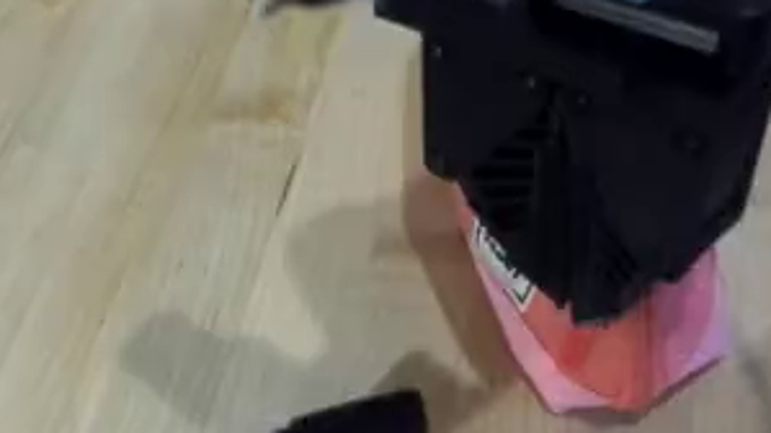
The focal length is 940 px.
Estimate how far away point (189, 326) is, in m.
0.384
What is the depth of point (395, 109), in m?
0.431
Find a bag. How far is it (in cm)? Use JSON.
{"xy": [638, 354], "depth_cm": 31.4}
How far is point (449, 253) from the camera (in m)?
0.394
